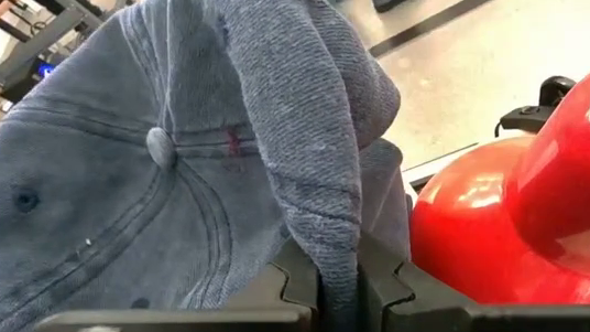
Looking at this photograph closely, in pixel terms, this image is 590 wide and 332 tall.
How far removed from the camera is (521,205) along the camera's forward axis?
0.14m

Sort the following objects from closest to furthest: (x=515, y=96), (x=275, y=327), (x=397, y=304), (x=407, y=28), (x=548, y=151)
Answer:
(x=275, y=327) → (x=397, y=304) → (x=548, y=151) → (x=515, y=96) → (x=407, y=28)

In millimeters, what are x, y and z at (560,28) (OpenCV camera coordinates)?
(931, -481, 1245)

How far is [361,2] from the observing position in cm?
192.3

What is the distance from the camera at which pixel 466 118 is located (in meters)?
1.29

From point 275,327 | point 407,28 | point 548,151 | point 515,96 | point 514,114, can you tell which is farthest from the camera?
point 407,28

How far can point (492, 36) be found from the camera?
1.38 m

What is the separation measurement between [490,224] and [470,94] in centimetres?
133.5

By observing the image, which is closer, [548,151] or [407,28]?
[548,151]

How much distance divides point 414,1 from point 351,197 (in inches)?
74.92

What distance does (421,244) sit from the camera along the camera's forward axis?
7.24 inches

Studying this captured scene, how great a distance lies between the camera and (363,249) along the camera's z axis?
0.264 feet

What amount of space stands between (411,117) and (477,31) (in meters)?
0.44

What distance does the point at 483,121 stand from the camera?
124.9cm

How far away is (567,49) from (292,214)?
149.9 cm

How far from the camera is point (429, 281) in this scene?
0.07 meters

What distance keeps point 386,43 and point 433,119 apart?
1.704ft

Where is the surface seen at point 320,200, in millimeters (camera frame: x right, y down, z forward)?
(6, 7, 78)

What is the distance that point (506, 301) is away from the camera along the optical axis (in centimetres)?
14.5

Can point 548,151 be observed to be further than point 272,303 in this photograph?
Yes

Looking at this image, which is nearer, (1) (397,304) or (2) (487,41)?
(1) (397,304)

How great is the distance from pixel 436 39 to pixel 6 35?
3.29 m

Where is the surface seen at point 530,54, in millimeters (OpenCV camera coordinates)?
(838, -396, 1267)
